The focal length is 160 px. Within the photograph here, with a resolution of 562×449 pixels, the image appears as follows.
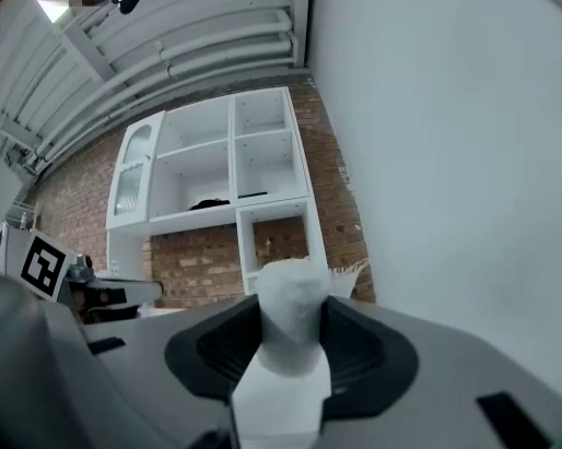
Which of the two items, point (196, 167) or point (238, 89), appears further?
point (238, 89)

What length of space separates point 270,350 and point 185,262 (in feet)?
3.142

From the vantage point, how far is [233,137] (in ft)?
2.186

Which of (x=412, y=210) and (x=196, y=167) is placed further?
(x=196, y=167)

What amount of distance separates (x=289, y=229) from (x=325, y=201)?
0.263 metres

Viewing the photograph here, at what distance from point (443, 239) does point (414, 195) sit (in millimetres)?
167

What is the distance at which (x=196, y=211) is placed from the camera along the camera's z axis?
1.993 feet

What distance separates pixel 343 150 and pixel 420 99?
0.627 m

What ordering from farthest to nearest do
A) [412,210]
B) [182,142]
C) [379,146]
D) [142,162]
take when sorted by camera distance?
[182,142] > [142,162] > [379,146] > [412,210]

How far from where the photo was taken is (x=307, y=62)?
1114 mm

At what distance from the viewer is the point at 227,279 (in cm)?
85.4

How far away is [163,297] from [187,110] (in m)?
1.103

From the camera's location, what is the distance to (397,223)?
548mm

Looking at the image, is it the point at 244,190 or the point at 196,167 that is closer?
the point at 244,190

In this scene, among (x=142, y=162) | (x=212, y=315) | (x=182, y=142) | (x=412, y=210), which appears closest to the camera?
(x=212, y=315)

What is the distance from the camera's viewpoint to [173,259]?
0.890 metres

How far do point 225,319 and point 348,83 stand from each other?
1.023 meters

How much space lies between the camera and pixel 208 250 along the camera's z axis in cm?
88.7

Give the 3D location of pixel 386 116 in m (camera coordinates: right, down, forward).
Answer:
(0.383, -0.393, 0.463)

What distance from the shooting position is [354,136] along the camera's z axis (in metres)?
0.737

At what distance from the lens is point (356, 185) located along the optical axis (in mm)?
837

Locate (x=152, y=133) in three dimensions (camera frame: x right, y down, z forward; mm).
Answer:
(-691, -469, 684)

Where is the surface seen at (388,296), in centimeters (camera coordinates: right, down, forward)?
(50.0, 34.7, 65.8)
